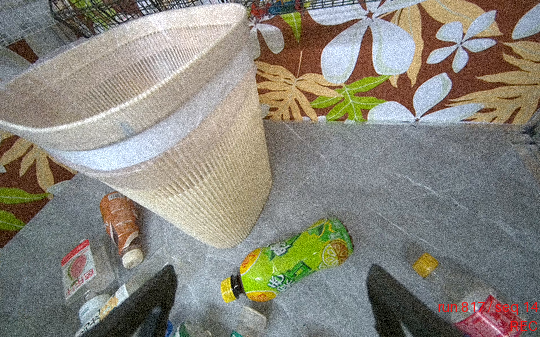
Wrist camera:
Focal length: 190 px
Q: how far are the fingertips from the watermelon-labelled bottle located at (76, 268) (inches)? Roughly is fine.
The watermelon-labelled bottle located at (76, 268) sits 18 in from the gripper's fingertips.
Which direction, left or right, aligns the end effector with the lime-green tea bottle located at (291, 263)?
For alignment with the lime-green tea bottle located at (291, 263), the direction of travel is right.
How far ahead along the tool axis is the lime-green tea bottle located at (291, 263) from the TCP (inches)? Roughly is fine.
Projected onto the approach axis, the distance from the fingertips to the lime-green tea bottle located at (291, 263) comes to 5 in.
